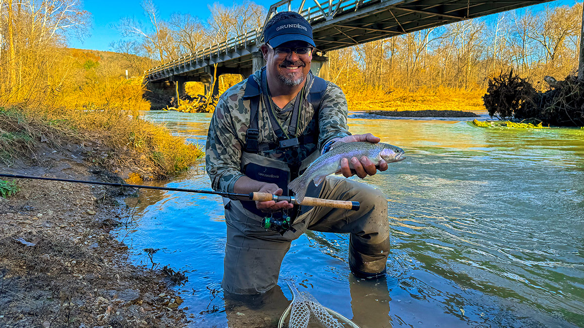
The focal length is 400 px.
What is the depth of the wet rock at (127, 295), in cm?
304.7
